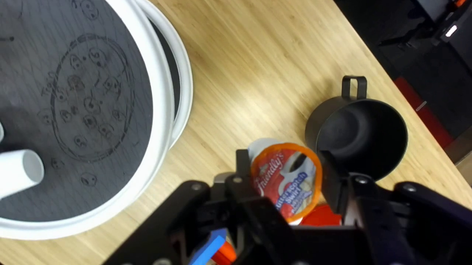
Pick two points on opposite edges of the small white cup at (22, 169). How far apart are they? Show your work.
Real size ≈ 3.8 cm
Edge pixels: (22, 149), (22, 190)
Size in the image = 190 − 149 = 41 px
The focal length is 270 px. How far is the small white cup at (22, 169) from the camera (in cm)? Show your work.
Distance = focal length × real size ÷ size in the image = 270 × 3.8 ÷ 41 = 25.0 cm
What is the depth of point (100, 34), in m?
0.248
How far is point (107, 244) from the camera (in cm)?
51.8
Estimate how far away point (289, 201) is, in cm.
16.3
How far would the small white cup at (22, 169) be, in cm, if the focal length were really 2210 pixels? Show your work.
Distance = focal length × real size ÷ size in the image = 2210 × 3.8 ÷ 41 = 204.8 cm
